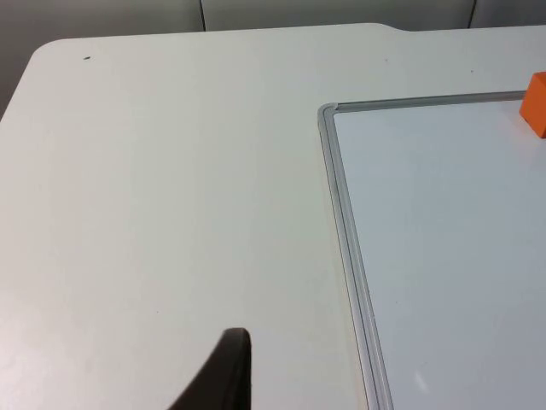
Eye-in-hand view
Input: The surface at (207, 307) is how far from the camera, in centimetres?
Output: 43.1 centimetres
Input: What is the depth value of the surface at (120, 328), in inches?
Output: 16.5 inches
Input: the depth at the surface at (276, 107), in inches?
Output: 24.4 inches
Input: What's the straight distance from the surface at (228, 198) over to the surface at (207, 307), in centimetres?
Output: 12.7 centimetres
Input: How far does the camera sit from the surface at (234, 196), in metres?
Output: 0.519 metres
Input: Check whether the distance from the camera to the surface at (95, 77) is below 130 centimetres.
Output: Yes
